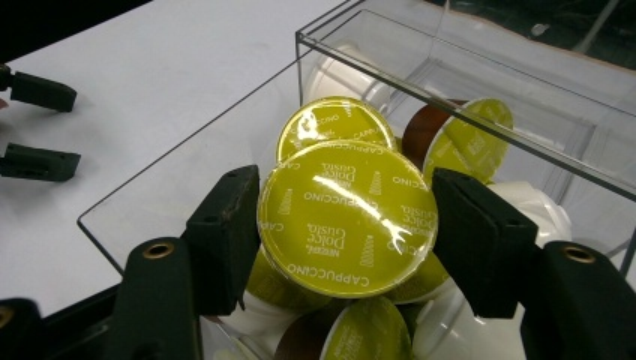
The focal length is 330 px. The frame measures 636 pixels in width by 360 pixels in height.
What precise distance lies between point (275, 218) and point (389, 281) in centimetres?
3.4

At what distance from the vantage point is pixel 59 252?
8.31 inches

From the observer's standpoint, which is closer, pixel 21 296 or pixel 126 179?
pixel 21 296

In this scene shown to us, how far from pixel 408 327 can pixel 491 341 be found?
0.03 m

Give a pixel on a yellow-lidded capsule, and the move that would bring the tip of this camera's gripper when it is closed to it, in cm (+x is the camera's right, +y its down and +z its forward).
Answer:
(345, 218), offset (-0.1, 0.4, -2.5)

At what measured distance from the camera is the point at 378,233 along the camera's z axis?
0.283 feet

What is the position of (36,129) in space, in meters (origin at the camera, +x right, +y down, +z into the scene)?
(-0.239, -0.043, 0.276)

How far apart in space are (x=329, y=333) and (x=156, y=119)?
25.8 cm

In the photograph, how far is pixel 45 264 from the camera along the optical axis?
206mm

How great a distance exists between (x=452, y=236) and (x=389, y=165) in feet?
0.08

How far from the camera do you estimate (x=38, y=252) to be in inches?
8.31

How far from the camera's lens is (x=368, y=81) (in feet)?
0.53

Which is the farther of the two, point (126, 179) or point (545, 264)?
point (126, 179)

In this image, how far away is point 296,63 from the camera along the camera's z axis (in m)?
0.16

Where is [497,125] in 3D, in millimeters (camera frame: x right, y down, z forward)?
(64, -20, 116)

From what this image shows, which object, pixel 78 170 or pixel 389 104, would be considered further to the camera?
pixel 78 170

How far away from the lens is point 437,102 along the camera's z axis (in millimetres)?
125

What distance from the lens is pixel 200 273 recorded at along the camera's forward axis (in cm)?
7.2
